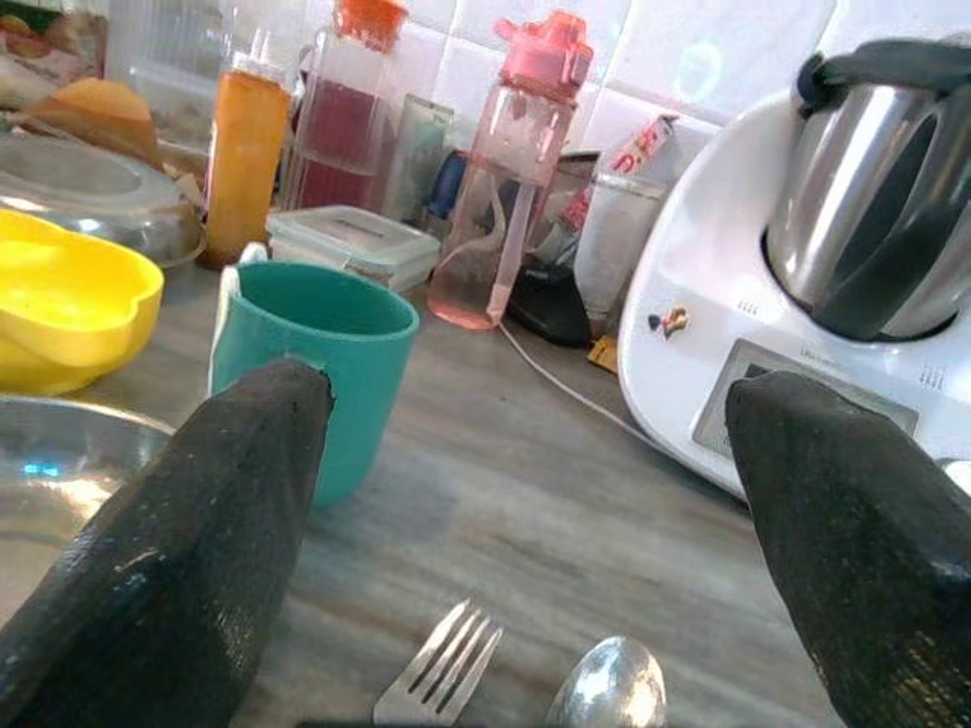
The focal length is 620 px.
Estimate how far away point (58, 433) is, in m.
0.24
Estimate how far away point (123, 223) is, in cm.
39.8
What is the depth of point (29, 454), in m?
0.23
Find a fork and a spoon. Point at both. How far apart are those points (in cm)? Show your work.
Fork: pixel (445, 668), depth ≈ 22.0 cm
Spoon: pixel (609, 686), depth ≈ 21.0 cm
Offset in the image plane ≈ 5.7 cm
Depth offset = 22.0 − 21.0 = 1.0 cm
Distance = √(offset in the image plane² + depth offset²) = √(5.7² + 1.0²) = 5.8 cm
